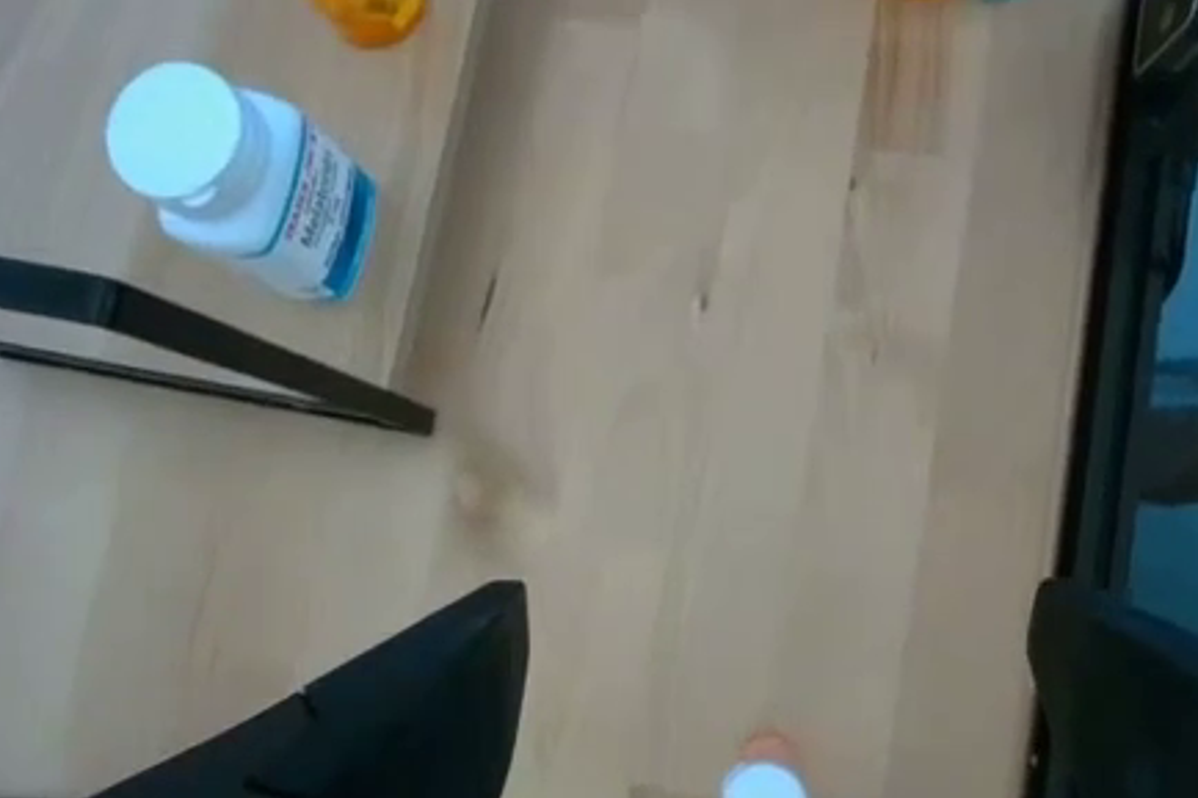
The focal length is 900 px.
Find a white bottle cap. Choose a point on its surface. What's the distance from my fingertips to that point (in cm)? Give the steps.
Where the fingertips would meet: pixel (775, 632), depth: about 11.0 cm
White bottle cap: pixel (178, 106), depth: about 24.4 cm
Forward = object depth - fingertip depth = 24.4 - 11.0 = 13.4 cm
Right of the fingertips: about -15.2 cm
Down from the fingertips: about -12.1 cm
Straight-line distance = sqrt(forward^2 + right^2 + down^2) = sqrt(13.4^2 + (-15.2)^2 + (-12.1)^2) = 23.6 cm
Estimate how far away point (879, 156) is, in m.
0.357
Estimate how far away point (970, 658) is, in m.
0.336
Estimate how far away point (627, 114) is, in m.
0.368
